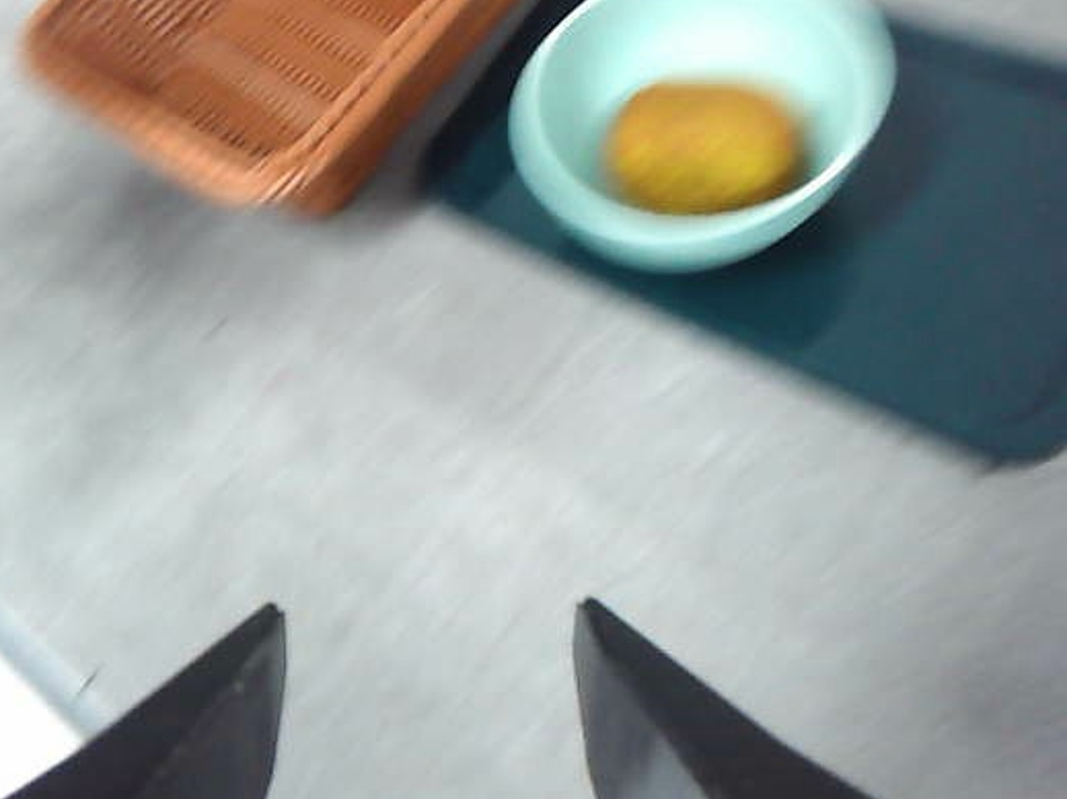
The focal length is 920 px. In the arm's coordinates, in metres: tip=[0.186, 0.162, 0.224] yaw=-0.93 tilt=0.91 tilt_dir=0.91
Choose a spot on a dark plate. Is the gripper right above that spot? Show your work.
Dark plate: pixel (965, 313)
Spot straight below the gripper: (626, 793)
Offset right in the picture ~ 0.130 m
Offset up in the picture ~ 0.150 m
Picture right, in the arm's axes = (cos(yaw), sin(yaw)) = (cos(-0.93), sin(-0.93)) = (0.598, -0.802)
Picture up, in the arm's axes = (-sin(yaw), cos(yaw)) = (0.802, 0.598)
Move = offset right * picture right + offset up * picture up = 0.130 * (0.598, -0.802) + 0.150 * (0.802, 0.598) = (0.198, -0.015) m
Target = tip + move = (0.186, 0.162) + (0.198, -0.015) = (0.384, 0.147) m
Distance to move = sqrt(0.198**2 + (-0.015)**2) = 0.199 m
Lined up (within 0.02 m)? 0.199 >= 0.02, so no
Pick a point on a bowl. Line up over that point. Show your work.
Bowl: pixel (656, 48)
Spot straight below the gripper: (626, 793)
Offset right in the picture ~ 0.042 m
Offset up in the picture ~ 0.268 m
Picture right, in the arm's axes = (cos(yaw), sin(yaw)) = (cos(-0.93), sin(-0.93)) = (0.598, -0.802)
Picture up, in the arm's axes = (-sin(yaw), cos(yaw)) = (0.802, 0.598)
Move = offset right * picture right + offset up * picture up = 0.042 * (0.598, -0.802) + 0.268 * (0.802, 0.598) = (0.240, 0.127) m
Target = tip + move = (0.186, 0.162) + (0.240, 0.127) = (0.426, 0.289) m
Distance to move = sqrt(0.240**2 + 0.127**2) = 0.272 m
Already lined up (within 0.02 m)? 0.272 >= 0.02, so no
